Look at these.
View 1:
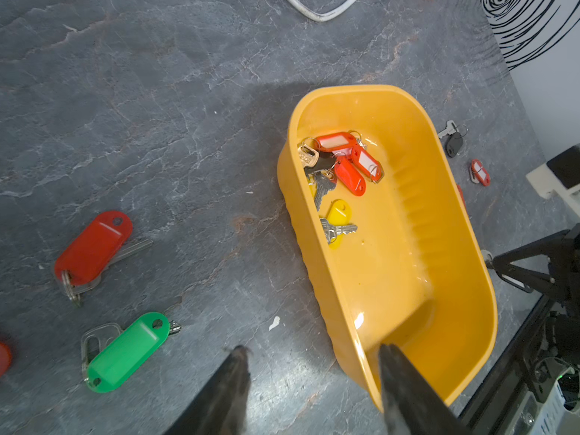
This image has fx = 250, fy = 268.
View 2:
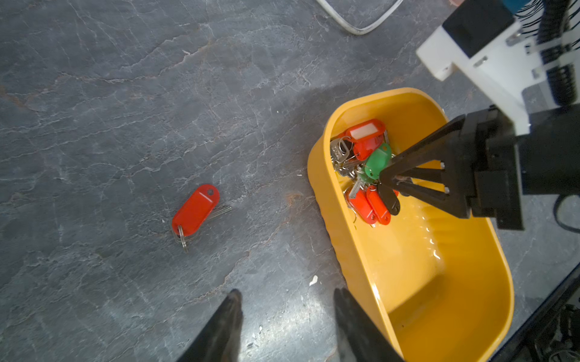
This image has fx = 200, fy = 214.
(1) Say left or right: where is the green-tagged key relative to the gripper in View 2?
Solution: right
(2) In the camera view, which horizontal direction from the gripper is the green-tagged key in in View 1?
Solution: left
